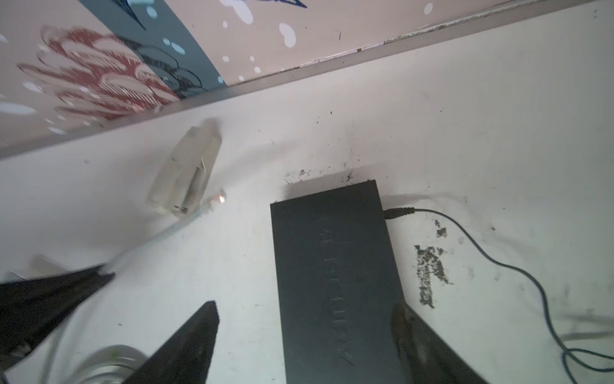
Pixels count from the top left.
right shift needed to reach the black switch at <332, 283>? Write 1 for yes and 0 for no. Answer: 1
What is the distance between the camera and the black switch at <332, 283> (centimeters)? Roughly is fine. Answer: Roughly 18 centimeters
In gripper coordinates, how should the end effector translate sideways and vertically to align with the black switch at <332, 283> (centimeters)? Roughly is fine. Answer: 2 centimeters right, then 6 centimeters down
